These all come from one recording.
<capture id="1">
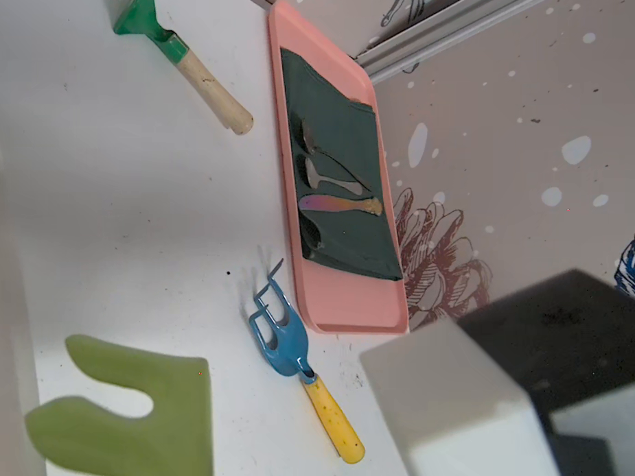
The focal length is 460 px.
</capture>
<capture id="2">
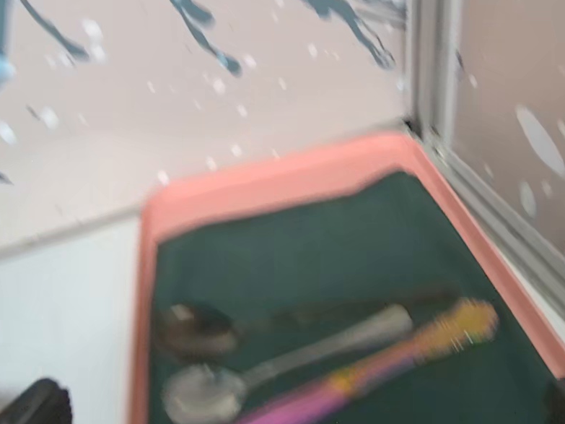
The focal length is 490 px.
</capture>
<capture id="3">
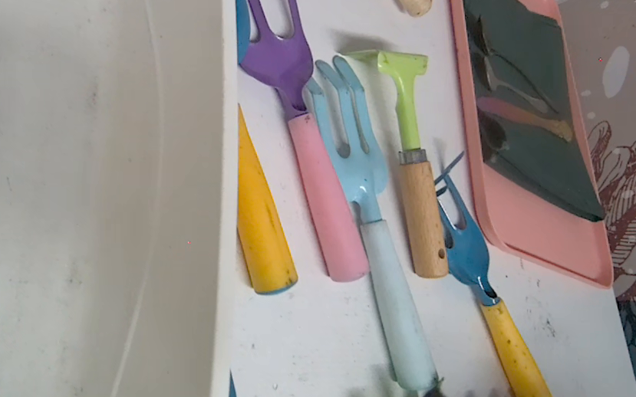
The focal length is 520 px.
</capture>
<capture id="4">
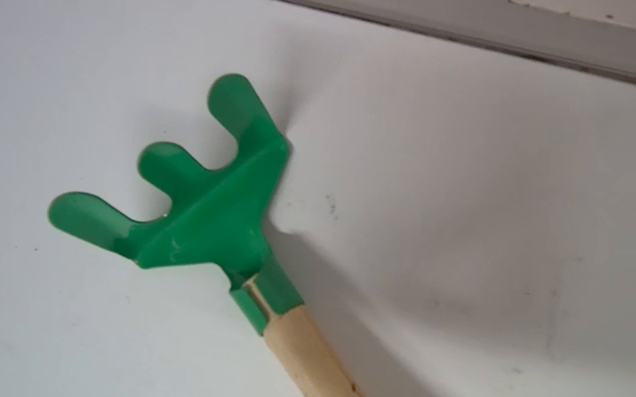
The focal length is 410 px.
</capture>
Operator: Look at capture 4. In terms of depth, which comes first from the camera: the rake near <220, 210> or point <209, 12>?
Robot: The rake near <220, 210>.
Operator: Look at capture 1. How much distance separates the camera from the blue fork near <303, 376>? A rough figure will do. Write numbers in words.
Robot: Four hundred forty-eight millimetres.
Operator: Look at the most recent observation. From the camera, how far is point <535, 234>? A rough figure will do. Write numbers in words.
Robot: One hundred forty-nine millimetres.
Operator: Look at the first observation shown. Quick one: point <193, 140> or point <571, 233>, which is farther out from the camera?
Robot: Point <571, 233>.
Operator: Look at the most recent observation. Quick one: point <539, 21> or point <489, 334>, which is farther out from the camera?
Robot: Point <539, 21>.
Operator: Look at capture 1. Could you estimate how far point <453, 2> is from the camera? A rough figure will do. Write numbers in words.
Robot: Seven hundred ninety-eight millimetres.
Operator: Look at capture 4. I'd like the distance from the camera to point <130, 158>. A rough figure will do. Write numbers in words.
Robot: One hundred eighty millimetres.
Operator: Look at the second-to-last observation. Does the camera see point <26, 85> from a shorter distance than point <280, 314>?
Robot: Yes.
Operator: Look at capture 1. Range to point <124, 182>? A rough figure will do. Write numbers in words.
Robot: Three hundred twenty-one millimetres.
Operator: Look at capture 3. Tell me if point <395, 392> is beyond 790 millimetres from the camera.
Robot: No.
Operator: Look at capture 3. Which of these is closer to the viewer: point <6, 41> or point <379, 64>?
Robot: Point <6, 41>.
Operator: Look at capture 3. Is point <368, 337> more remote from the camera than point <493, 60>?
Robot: No.
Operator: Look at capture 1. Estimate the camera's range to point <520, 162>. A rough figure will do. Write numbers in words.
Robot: Seven hundred fifty-one millimetres.
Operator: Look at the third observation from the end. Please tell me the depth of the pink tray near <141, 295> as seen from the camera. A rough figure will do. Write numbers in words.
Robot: Three hundred seventy-six millimetres.
